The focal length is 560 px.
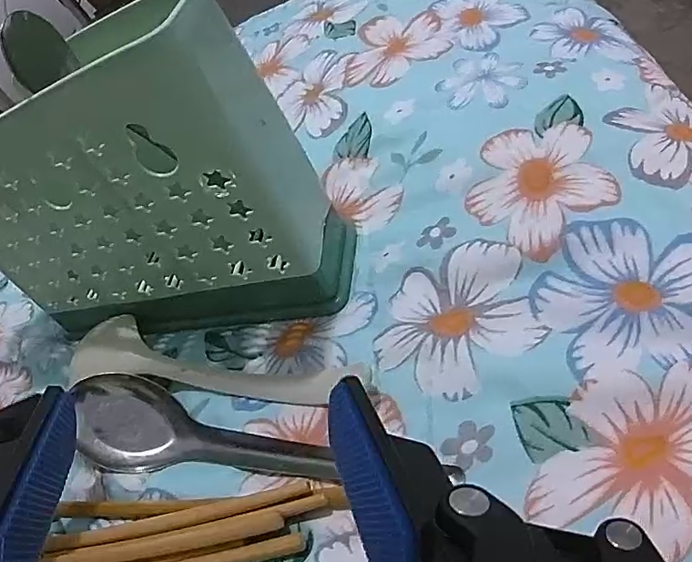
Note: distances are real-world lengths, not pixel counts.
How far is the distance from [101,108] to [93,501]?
0.17 m

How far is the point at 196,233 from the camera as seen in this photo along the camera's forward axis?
0.22m

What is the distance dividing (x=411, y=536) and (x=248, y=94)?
6.44 inches

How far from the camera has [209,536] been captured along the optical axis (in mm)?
181

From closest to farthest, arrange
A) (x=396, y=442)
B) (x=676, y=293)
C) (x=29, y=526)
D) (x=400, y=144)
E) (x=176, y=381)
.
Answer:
(x=29, y=526)
(x=396, y=442)
(x=676, y=293)
(x=176, y=381)
(x=400, y=144)

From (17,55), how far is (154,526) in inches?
7.30

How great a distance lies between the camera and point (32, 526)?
7.6 cm

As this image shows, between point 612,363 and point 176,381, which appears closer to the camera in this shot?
point 612,363

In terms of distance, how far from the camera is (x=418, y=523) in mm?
81

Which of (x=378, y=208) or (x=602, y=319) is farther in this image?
(x=378, y=208)

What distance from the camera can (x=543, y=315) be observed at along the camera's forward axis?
19.4cm

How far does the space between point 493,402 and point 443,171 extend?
113 millimetres

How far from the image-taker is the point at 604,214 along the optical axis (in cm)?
20.2

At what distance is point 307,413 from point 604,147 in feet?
0.55

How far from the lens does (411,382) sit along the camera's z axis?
20.4 cm

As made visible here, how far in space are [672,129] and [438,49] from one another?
5.76 inches

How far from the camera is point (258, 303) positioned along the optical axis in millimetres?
249

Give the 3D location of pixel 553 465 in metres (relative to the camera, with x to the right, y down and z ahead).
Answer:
(0.068, 0.057, 0.162)

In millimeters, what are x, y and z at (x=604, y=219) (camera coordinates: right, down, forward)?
(102, -22, 201)

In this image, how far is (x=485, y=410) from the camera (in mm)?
184

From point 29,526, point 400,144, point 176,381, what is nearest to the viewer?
point 29,526

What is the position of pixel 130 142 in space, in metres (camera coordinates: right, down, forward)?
(-0.075, -0.049, 0.184)

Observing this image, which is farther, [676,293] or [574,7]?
[574,7]
